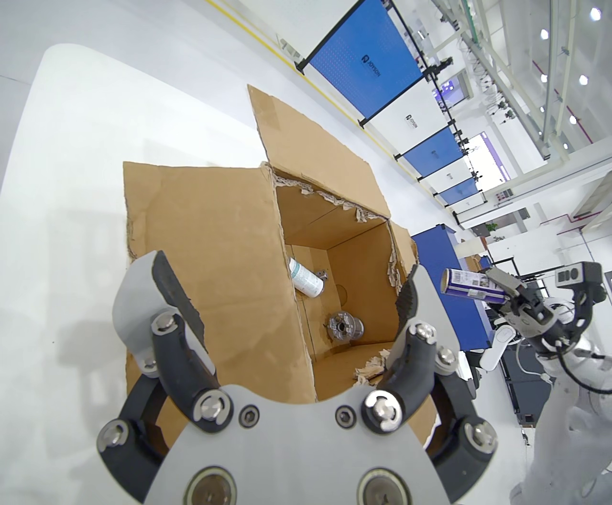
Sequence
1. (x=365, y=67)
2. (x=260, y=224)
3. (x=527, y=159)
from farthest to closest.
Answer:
(x=527, y=159), (x=365, y=67), (x=260, y=224)

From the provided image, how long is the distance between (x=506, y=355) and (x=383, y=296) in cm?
627.0

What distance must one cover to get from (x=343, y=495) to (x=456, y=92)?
710.6cm

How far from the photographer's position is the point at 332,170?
0.325m

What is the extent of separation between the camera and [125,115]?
30.1 centimetres

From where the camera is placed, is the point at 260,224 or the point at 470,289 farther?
the point at 470,289

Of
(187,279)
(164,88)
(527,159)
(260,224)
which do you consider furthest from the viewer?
(527,159)

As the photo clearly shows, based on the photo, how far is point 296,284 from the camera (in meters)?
0.388

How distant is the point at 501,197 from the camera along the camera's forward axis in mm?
5298

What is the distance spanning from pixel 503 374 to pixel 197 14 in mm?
7435

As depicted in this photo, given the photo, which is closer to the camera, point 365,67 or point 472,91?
point 365,67

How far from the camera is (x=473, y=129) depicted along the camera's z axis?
5.175 meters

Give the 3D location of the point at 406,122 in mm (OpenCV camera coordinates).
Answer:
(1793, -2248, 3661)

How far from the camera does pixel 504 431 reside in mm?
3496

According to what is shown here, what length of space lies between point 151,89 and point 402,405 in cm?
49.6

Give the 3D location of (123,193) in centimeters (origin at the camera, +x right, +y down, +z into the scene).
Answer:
(-21.2, -7.9, 26.8)

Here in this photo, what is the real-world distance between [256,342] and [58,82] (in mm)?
395

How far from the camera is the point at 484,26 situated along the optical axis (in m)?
4.231

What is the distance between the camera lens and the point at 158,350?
72 millimetres

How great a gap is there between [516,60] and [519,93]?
0.702 m

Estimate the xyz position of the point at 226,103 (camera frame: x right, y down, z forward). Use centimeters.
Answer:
(-49.4, -109.1, 155.5)

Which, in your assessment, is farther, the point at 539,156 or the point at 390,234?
the point at 539,156

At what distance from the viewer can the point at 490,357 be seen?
2027 millimetres
